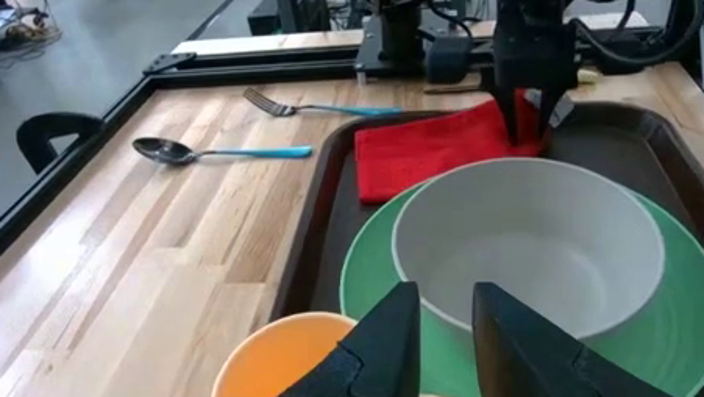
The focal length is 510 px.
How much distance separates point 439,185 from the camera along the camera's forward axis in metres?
0.37

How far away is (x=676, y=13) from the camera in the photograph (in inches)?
23.31

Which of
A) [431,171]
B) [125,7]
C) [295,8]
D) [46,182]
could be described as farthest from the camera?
[125,7]

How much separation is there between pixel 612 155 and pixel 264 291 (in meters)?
0.36

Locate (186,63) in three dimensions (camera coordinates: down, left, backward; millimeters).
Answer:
(-201, 244, -794)

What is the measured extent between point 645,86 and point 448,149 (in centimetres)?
27.4

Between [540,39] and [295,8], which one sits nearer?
[540,39]

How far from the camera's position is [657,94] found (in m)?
0.56

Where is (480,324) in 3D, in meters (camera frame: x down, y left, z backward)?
(0.024, -0.024, -0.093)

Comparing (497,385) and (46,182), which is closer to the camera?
(497,385)

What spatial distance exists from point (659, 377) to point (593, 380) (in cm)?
27.9

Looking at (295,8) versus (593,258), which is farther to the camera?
(295,8)

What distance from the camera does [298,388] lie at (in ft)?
0.21

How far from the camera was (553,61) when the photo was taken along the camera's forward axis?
1.281 ft

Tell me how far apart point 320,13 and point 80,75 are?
6.704 feet

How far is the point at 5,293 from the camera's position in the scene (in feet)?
1.51

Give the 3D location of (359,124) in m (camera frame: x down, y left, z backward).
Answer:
(-0.082, -0.011, -0.574)

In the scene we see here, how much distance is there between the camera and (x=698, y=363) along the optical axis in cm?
27.0

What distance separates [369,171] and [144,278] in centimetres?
22.6

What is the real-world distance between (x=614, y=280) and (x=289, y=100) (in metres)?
0.47

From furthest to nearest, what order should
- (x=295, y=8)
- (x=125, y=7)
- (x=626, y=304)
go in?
(x=125, y=7), (x=295, y=8), (x=626, y=304)

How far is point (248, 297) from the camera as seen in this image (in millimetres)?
414

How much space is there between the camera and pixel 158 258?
1.536 feet
